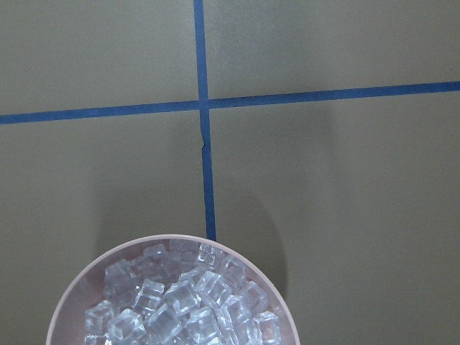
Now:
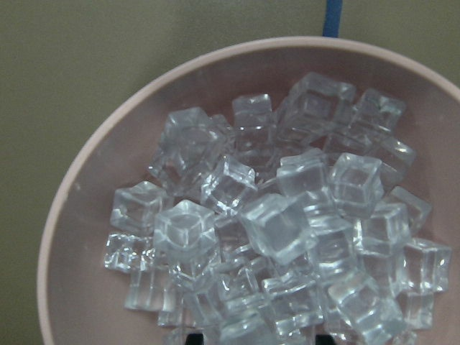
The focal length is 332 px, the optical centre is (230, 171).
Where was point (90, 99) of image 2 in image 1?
[75, 248]
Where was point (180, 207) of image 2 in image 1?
[124, 313]
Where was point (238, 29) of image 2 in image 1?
[155, 195]
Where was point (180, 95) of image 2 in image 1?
[107, 262]
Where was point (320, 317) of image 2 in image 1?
out of view
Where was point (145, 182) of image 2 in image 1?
[104, 301]
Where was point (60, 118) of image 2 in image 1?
[59, 262]
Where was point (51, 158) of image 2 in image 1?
[56, 287]
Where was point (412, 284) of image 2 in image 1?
[261, 343]
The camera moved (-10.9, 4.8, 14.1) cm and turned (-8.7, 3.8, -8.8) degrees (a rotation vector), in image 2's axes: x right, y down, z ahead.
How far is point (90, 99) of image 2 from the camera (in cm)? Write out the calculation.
Same point in image 1: (75, 248)
Lens distortion: small
Corrected for the turn = (75, 248) rotated by (8.7, -3.8, 8.8) degrees = (44, 172)
Disparity in y = 172 - 99 = 73 px
Pixels from centre = 172 - 171 = 1 px
Depth = (focal length * move down - pixels from centre * move ahead) / disparity = (332 * 4.8 - 1 * 14.1) / 73 = (1593.6 - 14.1) / 73 = 1579.5 / 73 = 21.6 cm
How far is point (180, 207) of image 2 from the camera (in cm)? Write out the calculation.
Same point in image 1: (124, 313)
Lens distortion: small
Corrected for the turn = (124, 313) rotated by (8.7, -3.8, 8.8) degrees = (89, 241)
Disparity in x = 89 - 180 = -91 px
Pixels from centre = 89 - 230 = -141 px
Depth = (focal length * move right - pixels from centre * move ahead) / disparity = (332 * (-10.9) - (-141) * 14.1) / (-91) = (-3618.8 - (-1988.1)) / (-91) = -1630.7 / (-91) = 17.9 cm
